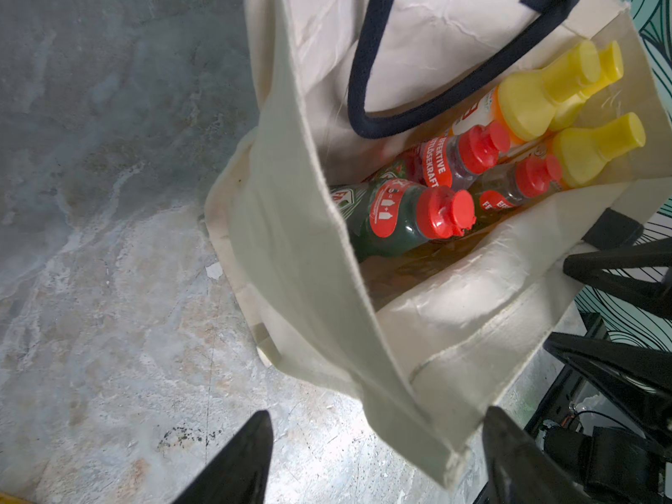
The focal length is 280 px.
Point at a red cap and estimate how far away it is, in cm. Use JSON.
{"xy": [485, 140], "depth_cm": 19.9}
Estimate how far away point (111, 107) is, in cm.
25.8
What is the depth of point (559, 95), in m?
0.217
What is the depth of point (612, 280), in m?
0.217
